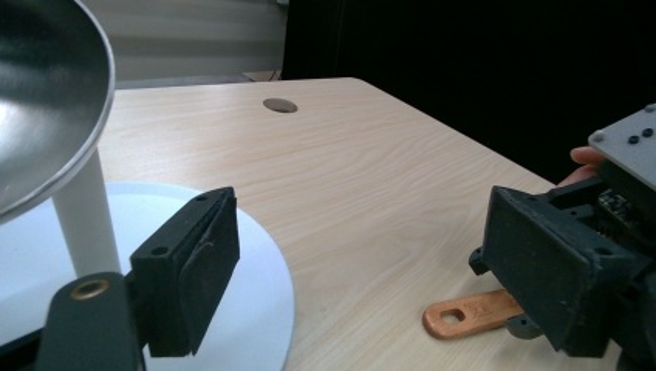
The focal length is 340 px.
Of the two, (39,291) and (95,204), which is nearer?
(95,204)

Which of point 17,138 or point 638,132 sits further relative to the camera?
point 638,132

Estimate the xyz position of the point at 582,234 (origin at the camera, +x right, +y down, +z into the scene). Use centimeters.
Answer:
(5.4, 1.0, 7.1)

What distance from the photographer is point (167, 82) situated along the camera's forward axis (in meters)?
1.427

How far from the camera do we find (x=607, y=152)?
0.196m

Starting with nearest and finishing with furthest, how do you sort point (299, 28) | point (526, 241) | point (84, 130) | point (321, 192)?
point (526, 241), point (84, 130), point (321, 192), point (299, 28)

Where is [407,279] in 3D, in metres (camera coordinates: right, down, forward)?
(0.061, 0.071, 0.254)

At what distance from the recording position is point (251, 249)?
228 millimetres

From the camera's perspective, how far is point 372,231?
0.290 meters

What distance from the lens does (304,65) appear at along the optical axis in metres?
1.385

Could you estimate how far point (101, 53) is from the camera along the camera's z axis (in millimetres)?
114

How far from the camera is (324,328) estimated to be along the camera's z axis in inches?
8.03

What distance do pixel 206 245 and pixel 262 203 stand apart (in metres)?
0.210

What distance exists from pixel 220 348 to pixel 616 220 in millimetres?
245

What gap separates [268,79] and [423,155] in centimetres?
163.7

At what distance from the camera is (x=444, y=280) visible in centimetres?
26.1

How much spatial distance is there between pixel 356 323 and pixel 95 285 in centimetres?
17.6
